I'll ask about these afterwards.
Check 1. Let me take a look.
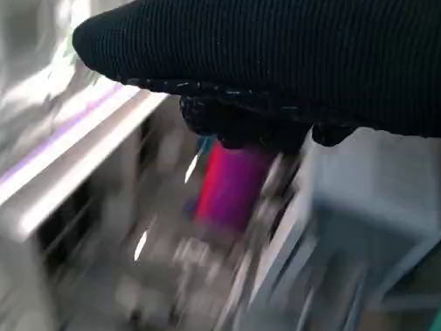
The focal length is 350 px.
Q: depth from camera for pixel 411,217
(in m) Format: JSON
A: {"value_m": 1.26}
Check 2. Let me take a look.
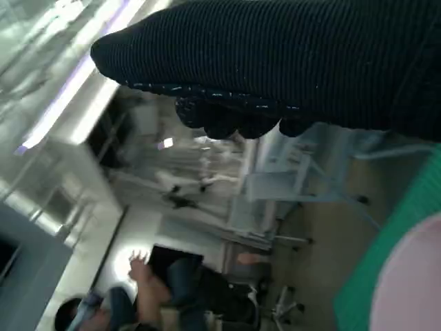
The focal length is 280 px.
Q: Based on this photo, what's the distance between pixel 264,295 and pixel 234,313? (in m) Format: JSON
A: {"value_m": 1.42}
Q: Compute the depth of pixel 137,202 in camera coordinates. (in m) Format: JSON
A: {"value_m": 4.45}
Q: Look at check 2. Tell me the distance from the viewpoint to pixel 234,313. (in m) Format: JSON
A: {"value_m": 2.39}
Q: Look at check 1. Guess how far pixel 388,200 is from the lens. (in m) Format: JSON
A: {"value_m": 1.29}
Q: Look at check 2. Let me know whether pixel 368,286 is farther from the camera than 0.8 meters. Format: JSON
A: {"value": false}
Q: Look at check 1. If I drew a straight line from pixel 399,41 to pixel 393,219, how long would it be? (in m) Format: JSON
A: {"value_m": 1.39}
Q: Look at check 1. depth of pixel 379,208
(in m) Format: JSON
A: {"value_m": 1.29}
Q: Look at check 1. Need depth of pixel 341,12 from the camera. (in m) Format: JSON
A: {"value_m": 0.06}
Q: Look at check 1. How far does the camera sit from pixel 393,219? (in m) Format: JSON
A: {"value_m": 1.28}
